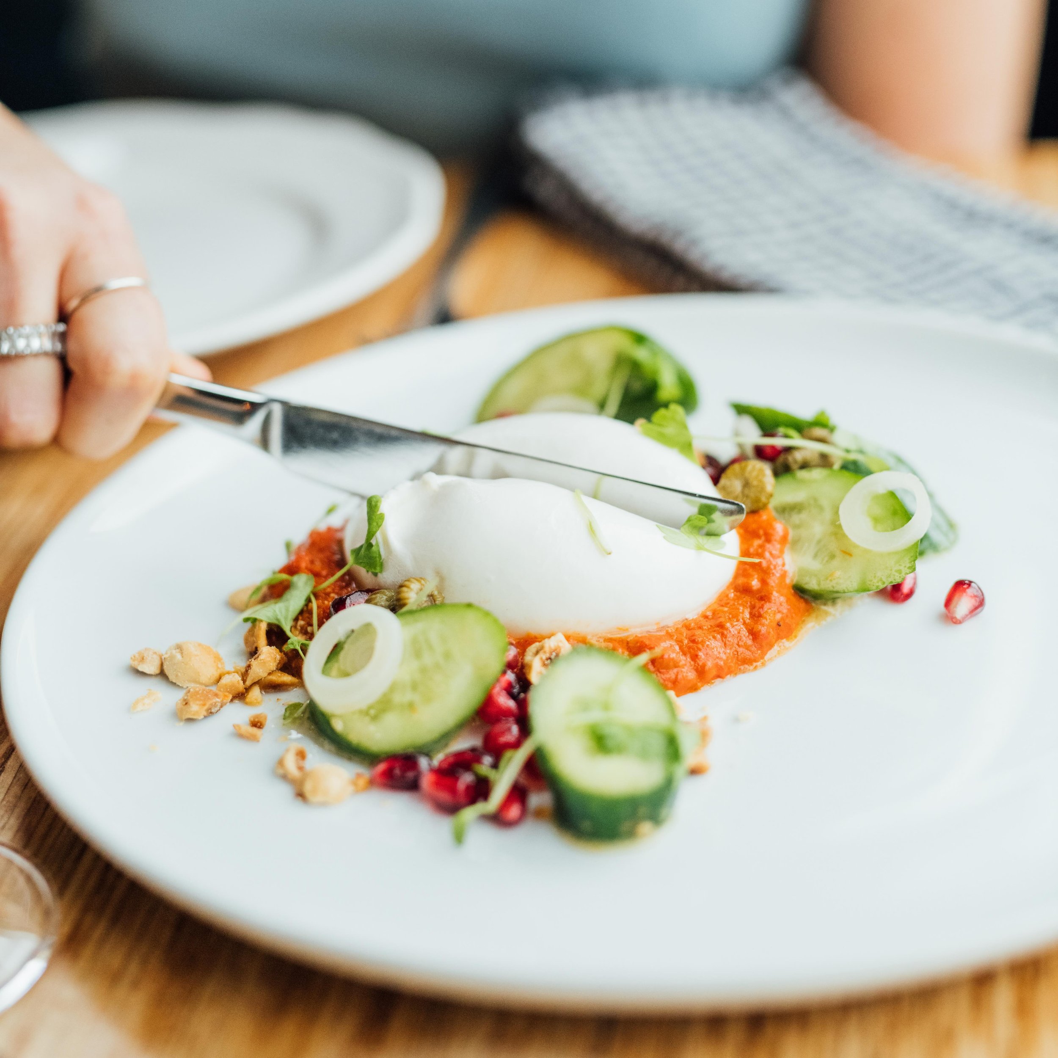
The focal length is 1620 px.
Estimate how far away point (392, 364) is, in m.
0.459
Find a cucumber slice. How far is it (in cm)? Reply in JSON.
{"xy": [593, 377], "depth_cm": 40.9}
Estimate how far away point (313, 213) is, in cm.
58.9
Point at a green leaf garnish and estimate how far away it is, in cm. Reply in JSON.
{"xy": [701, 533], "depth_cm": 35.4}
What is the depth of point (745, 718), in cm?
33.0
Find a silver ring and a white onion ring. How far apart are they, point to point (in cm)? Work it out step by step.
Silver ring: pixel (100, 291), depth ≈ 36.9 cm
White onion ring: pixel (367, 675), depth ≈ 31.9 cm
Gap in the image plane ≈ 10.6 cm
Depth gap = 36.9 - 31.9 = 5.0 cm
Straight-line distance = √(gap in the image plane² + depth gap²) = √(10.6² + 5.0²) = 11.7 cm
